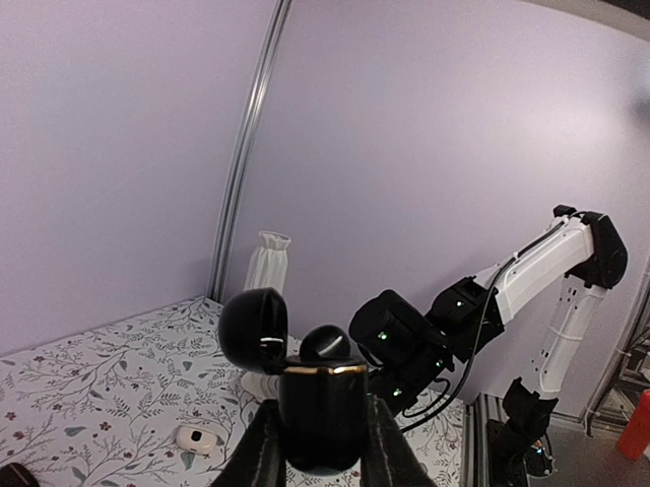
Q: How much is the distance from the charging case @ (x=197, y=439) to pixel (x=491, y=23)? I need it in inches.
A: 37.8
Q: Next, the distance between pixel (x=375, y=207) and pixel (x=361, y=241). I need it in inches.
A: 3.3
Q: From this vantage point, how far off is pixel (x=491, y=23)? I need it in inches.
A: 24.3
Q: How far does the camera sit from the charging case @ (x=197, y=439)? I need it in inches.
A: 15.2
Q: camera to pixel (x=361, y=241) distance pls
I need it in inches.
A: 30.6
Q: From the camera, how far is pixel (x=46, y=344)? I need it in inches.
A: 18.4
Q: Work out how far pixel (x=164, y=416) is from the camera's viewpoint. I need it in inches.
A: 16.8
